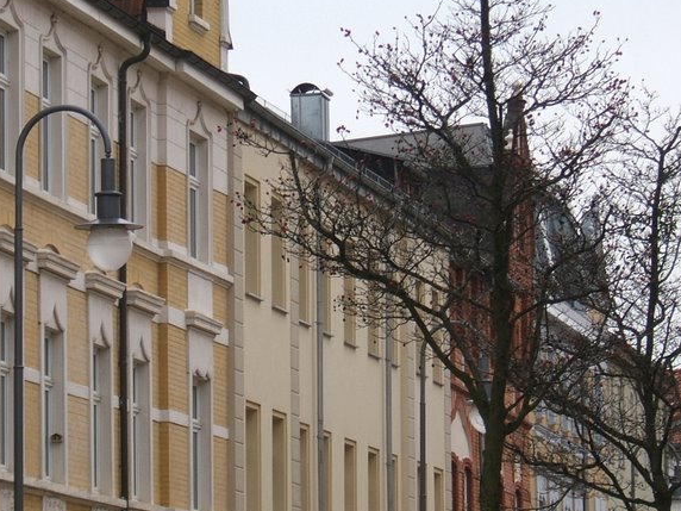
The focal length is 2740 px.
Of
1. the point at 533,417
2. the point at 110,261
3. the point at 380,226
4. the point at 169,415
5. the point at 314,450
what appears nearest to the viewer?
the point at 110,261

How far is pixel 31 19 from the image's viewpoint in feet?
121

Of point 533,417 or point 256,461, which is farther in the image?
point 533,417

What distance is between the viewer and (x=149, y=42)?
40.6m

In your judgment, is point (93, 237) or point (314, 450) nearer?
point (93, 237)

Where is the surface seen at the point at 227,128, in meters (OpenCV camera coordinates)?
(-1.85, -2.10, 45.15)

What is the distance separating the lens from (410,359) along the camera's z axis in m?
57.8

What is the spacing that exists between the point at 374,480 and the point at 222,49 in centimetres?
1217

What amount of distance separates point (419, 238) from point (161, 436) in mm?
7223

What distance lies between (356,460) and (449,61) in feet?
61.3

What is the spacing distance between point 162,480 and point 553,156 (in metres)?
9.09

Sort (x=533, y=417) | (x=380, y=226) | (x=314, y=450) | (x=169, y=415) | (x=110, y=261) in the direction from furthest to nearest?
(x=533, y=417) > (x=314, y=450) > (x=169, y=415) > (x=380, y=226) > (x=110, y=261)

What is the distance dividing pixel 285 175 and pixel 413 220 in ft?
40.9

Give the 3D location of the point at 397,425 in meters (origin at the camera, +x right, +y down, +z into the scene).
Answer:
(1.16, 3.50, 56.38)

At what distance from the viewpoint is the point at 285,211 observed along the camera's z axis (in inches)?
1621

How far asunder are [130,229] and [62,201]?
10319 millimetres

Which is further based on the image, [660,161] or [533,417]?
[533,417]

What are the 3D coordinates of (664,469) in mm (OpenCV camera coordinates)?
(5503, 3636, 46569)

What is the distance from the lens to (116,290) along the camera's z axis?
129 ft

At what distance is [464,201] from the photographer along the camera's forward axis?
116 ft

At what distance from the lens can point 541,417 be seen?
73.4 metres

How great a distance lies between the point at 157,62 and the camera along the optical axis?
4145cm

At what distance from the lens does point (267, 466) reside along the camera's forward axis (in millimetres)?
46779
